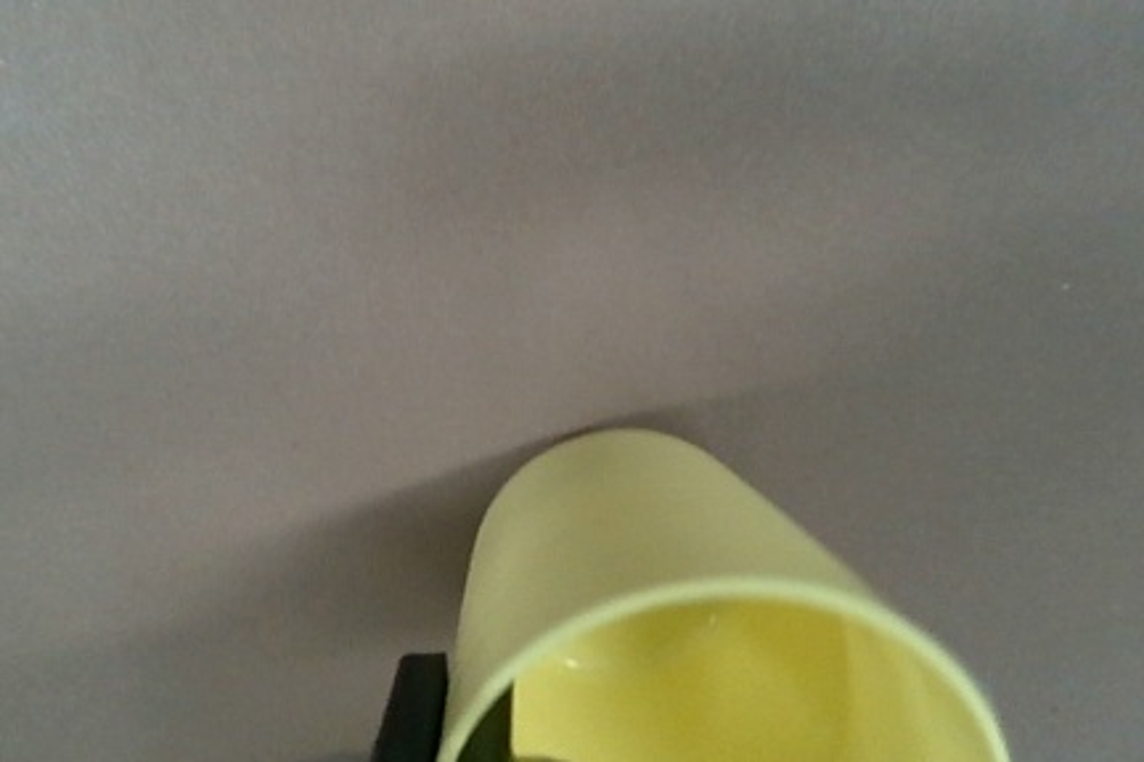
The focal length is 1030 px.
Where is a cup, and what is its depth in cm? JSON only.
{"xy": [676, 636], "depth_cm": 21.0}
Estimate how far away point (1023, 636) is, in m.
0.220
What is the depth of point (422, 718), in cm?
14.1
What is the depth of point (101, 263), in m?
0.184
